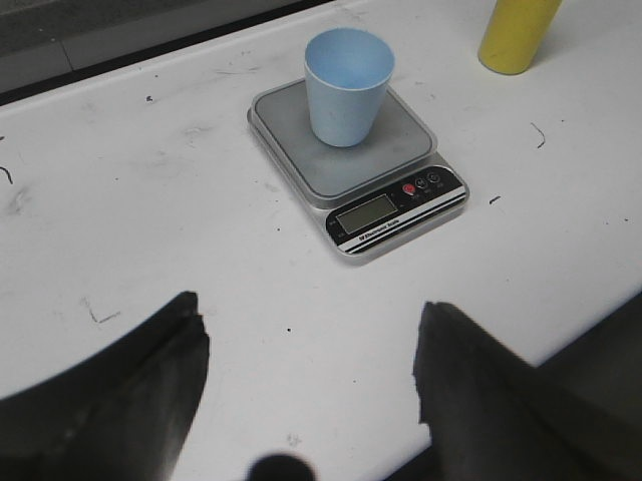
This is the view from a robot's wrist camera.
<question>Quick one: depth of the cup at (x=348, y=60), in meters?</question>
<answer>Approximately 0.433m.</answer>
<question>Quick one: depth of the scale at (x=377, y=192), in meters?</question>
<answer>Approximately 0.454m.</answer>
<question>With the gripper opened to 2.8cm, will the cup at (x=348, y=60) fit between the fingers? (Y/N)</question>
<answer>N.</answer>
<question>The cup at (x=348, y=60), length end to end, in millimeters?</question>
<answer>Approximately 100mm.</answer>
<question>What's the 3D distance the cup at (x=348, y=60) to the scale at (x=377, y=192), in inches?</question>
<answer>Approximately 4.7in.</answer>
